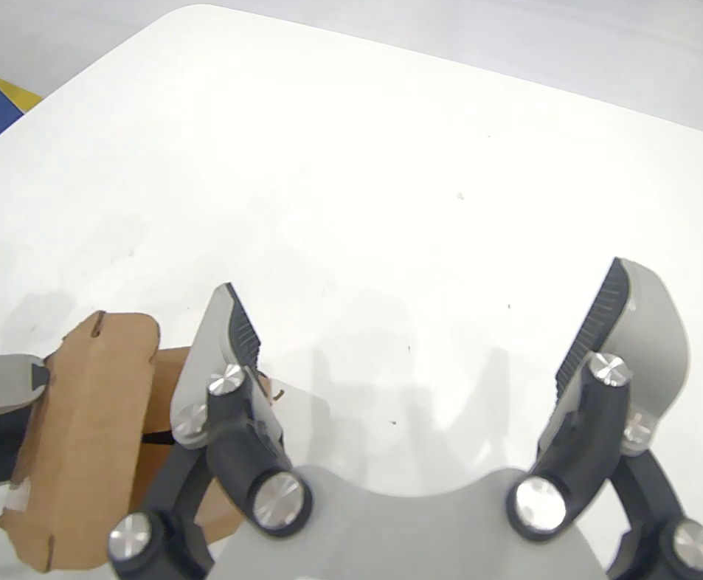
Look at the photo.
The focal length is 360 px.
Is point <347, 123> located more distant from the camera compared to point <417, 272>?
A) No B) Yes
B
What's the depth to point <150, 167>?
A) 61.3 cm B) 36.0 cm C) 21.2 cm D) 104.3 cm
B
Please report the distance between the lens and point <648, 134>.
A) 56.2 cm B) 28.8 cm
B
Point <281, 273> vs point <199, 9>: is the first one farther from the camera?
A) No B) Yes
A
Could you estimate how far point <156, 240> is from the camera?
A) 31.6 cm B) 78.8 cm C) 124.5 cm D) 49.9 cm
A
